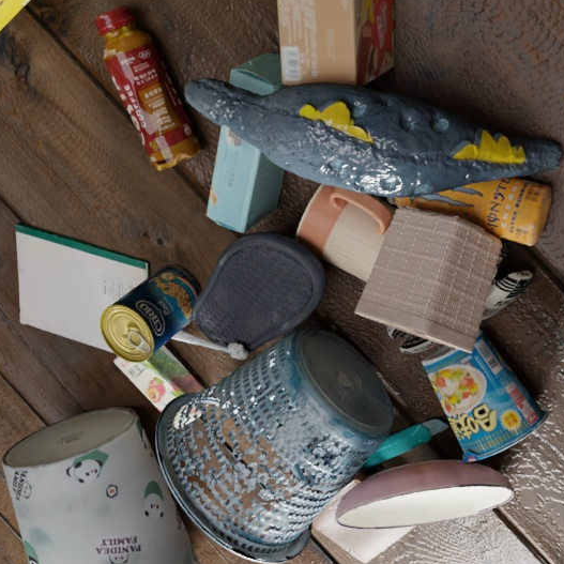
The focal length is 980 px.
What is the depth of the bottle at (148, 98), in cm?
106.6
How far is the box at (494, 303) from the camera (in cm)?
98.9
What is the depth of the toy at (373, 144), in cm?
87.7
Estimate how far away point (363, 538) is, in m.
1.17
